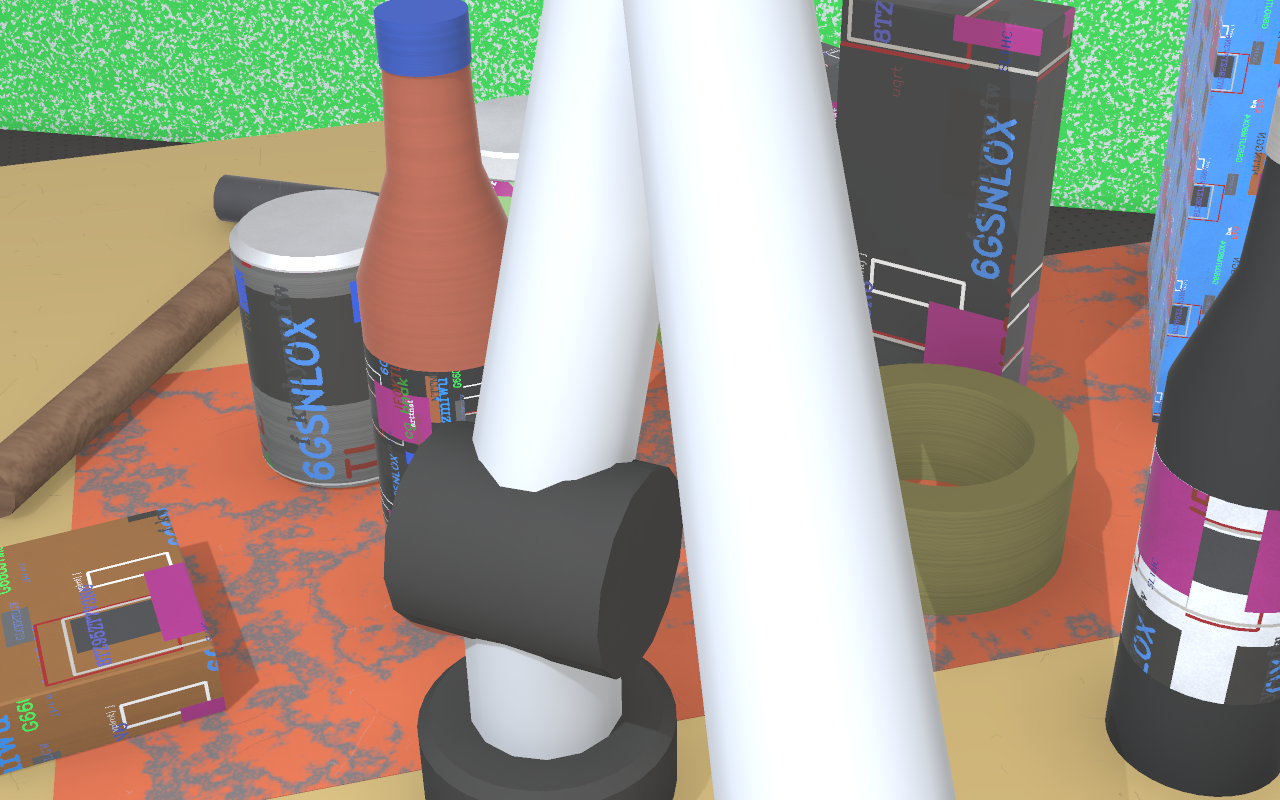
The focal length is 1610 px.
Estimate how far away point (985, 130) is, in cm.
65.0
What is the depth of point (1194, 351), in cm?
47.9
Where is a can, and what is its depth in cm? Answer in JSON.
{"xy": [307, 334], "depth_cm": 64.9}
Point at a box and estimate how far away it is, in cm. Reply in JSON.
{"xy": [952, 171], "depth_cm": 66.7}
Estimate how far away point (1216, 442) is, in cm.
47.1
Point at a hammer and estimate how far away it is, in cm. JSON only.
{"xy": [132, 357], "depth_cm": 74.5}
